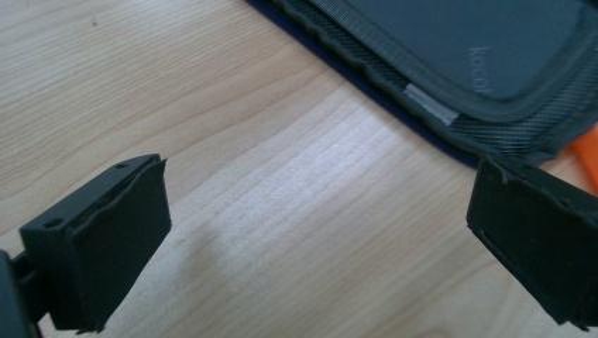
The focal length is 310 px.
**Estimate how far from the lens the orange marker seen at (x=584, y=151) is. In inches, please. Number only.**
5.3

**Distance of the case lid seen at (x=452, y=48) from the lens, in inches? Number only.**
5.5

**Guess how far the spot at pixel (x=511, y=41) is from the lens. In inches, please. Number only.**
5.4

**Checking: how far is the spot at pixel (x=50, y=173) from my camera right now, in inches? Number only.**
4.9

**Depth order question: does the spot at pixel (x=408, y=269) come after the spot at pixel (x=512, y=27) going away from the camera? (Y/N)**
N

